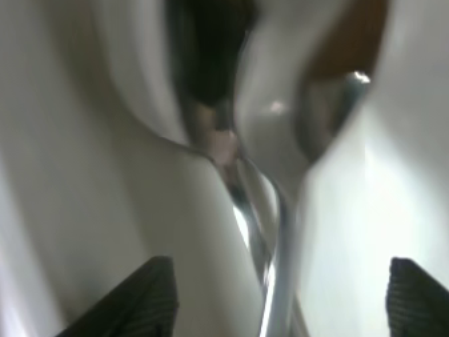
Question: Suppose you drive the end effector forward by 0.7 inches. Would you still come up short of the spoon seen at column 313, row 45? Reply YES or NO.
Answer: YES

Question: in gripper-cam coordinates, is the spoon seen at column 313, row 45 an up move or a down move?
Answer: up

